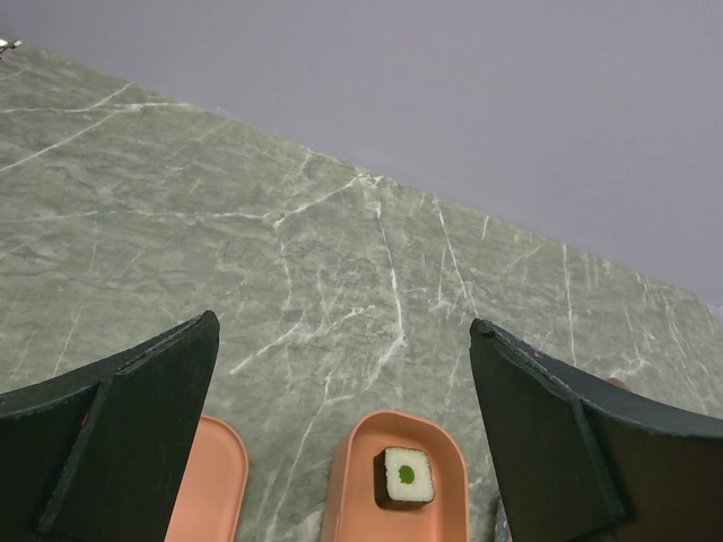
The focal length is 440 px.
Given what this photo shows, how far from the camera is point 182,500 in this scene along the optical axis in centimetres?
29.4

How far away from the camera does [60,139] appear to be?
1.426 feet

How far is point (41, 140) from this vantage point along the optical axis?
0.425 metres

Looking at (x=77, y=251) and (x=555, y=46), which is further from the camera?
(x=555, y=46)

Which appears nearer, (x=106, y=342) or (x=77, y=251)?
(x=106, y=342)

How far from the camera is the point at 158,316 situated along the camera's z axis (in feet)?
1.208

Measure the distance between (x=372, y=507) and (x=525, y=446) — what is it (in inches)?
11.10

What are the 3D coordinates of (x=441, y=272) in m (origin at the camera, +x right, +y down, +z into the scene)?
(0.100, -0.002, 0.546)

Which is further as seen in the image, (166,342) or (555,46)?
(555,46)

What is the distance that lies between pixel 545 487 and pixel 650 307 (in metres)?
0.749

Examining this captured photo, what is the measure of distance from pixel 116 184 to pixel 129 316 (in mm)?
151

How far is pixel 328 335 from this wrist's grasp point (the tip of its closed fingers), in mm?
279

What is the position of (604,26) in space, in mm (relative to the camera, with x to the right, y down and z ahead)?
(265, -268, 472)

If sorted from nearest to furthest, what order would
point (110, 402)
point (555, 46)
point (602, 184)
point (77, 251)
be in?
point (110, 402) → point (77, 251) → point (555, 46) → point (602, 184)

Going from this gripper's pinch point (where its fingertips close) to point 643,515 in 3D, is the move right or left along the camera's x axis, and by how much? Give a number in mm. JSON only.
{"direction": "right", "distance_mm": 46}

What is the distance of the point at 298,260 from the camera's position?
467 millimetres

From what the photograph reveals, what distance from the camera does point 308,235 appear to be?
494 mm

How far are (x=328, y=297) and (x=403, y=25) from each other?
1.008 feet

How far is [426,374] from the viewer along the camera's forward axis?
0.445m

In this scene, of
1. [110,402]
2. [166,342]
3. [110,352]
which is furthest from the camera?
[110,352]

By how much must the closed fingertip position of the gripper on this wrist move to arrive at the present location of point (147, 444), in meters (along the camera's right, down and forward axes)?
(-0.043, 0.022, -0.048)

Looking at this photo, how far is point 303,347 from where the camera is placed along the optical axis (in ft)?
1.334

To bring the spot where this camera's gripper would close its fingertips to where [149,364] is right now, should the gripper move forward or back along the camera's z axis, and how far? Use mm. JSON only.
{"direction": "back", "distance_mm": 48}

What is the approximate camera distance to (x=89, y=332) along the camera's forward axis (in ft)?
1.109

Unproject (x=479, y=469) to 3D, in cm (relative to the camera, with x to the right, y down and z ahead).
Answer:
(11.0, 18.0, 40.4)

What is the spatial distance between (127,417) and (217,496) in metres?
0.248

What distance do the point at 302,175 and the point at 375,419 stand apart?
320 millimetres
